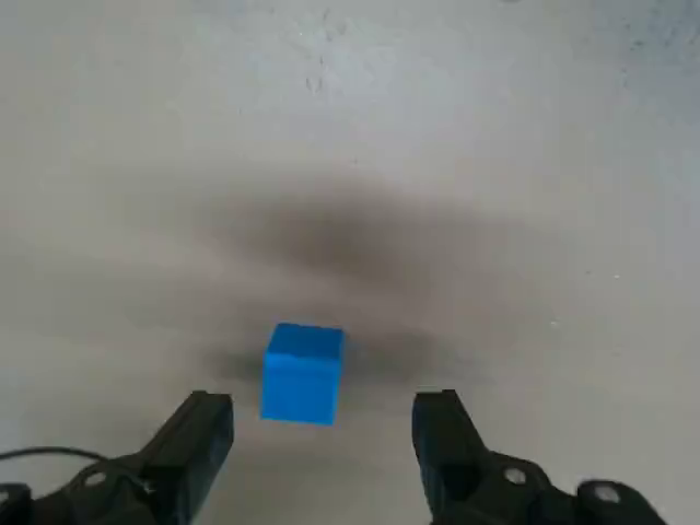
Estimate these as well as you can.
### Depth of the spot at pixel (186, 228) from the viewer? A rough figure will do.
About 8 in.

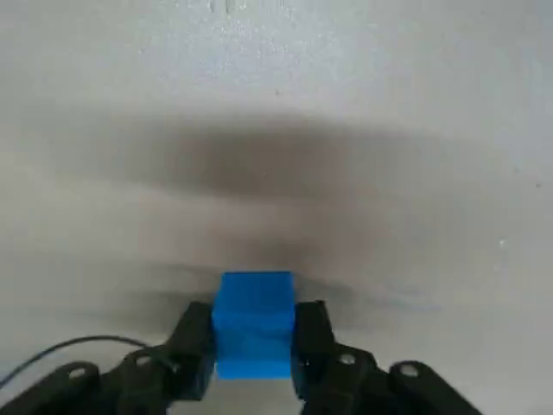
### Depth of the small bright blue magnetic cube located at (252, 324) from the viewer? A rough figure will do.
About 5 in.

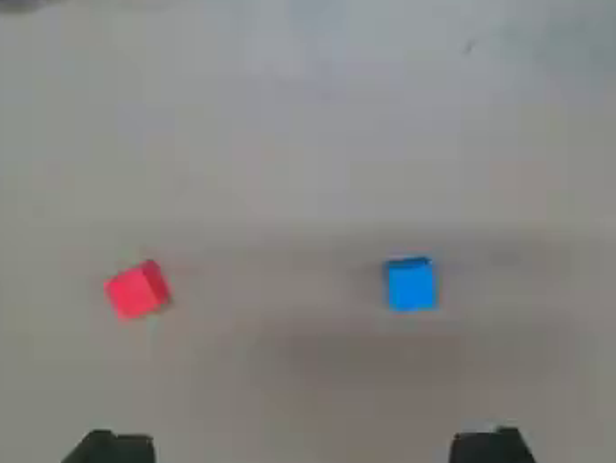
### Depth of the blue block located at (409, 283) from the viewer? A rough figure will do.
About 22 in.

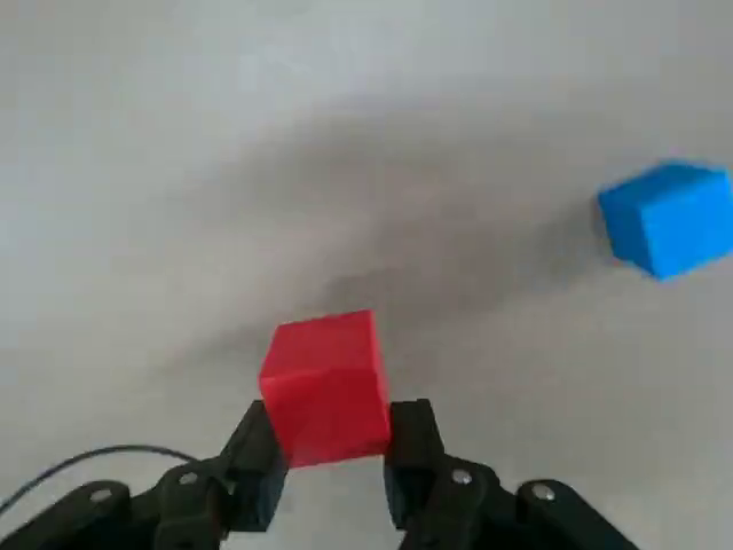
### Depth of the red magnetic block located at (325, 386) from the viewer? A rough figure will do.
About 4 in.

